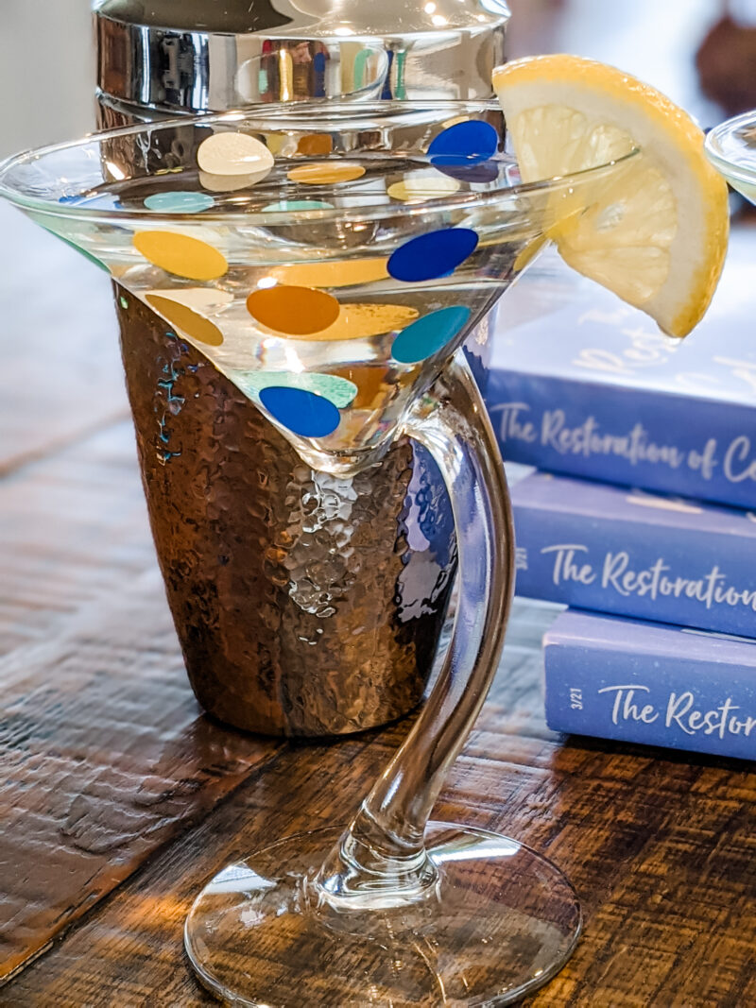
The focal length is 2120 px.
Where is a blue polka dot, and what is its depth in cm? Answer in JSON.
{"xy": [433, 254], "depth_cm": 34.5}
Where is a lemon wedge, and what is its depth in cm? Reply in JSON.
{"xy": [632, 200], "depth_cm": 37.1}
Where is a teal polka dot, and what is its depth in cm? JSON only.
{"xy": [429, 333], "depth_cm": 36.4}
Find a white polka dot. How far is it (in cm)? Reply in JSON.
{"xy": [232, 155], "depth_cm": 42.0}
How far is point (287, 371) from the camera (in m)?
0.368
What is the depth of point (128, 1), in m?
0.434
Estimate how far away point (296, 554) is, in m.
0.464
